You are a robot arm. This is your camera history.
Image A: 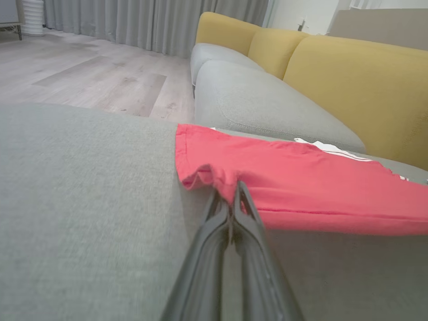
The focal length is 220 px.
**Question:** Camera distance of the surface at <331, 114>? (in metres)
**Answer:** 0.93

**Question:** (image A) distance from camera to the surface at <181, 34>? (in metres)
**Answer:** 3.29

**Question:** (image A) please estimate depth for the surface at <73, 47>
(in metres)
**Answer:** 2.42

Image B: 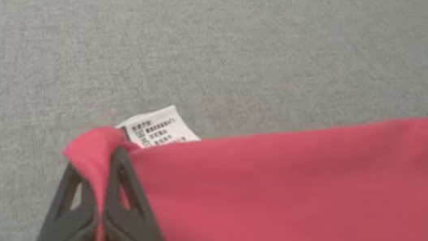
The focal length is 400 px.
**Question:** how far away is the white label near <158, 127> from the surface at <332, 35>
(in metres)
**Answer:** 0.13

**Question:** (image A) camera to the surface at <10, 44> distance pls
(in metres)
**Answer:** 2.03

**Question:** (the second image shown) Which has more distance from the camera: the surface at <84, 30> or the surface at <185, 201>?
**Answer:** surface at <84, 30>

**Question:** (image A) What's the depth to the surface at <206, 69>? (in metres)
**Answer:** 1.29

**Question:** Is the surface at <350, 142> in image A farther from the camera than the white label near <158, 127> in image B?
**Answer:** yep

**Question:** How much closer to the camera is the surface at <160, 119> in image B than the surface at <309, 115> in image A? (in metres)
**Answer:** 0.58

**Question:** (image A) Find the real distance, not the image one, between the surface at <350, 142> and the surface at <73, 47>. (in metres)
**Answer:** 2.83

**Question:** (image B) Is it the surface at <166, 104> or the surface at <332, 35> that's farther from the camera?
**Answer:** surface at <332, 35>

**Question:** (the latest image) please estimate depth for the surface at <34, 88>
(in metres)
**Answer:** 0.17

